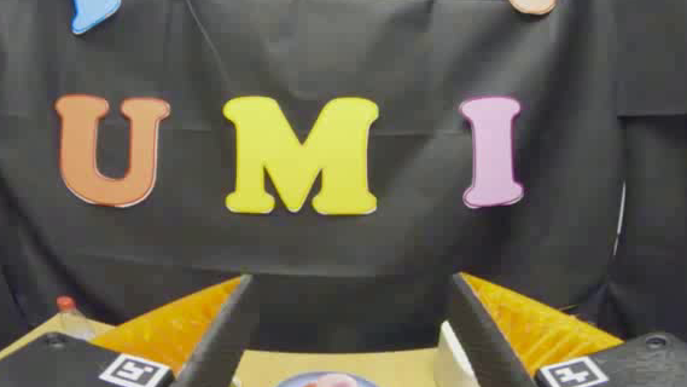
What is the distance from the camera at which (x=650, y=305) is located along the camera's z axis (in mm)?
788

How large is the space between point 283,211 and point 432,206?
0.351 metres

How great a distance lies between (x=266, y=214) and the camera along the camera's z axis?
2.942 feet

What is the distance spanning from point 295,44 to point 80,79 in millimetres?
568

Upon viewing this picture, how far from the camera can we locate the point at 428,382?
2.361 ft

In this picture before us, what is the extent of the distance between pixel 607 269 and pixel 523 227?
0.361 metres

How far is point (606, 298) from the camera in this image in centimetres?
97.2

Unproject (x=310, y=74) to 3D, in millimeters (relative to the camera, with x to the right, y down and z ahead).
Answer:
(-76, -303, 836)

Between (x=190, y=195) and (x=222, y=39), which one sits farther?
(x=190, y=195)

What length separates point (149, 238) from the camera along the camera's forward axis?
874mm

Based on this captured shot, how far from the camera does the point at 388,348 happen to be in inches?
38.25

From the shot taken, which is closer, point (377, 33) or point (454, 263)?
point (377, 33)

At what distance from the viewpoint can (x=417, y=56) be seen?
0.852 meters

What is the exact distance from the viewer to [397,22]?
32.65 inches

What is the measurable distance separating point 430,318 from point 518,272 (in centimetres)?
27.7

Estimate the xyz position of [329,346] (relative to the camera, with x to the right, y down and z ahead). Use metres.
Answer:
(-0.043, 0.469, 0.955)

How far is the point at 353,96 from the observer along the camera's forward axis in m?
0.859

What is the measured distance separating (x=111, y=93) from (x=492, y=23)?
3.209 feet

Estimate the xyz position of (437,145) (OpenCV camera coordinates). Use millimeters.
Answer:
(222, -125, 897)

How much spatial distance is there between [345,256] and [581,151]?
0.687 m

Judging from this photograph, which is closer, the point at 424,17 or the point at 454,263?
the point at 424,17
